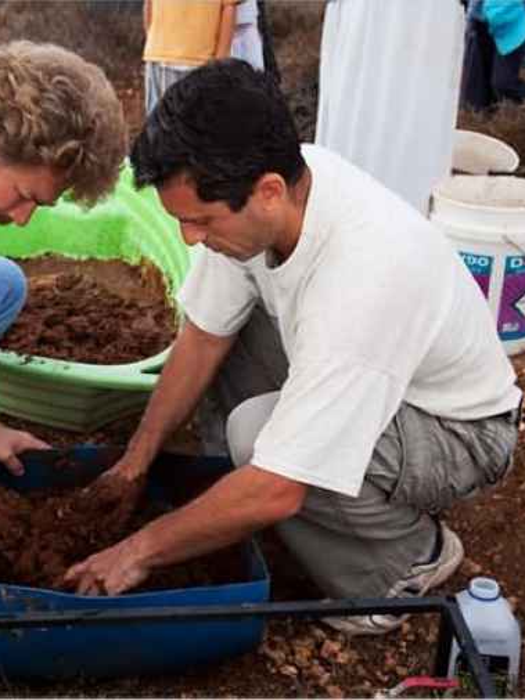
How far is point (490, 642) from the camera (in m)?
2.025
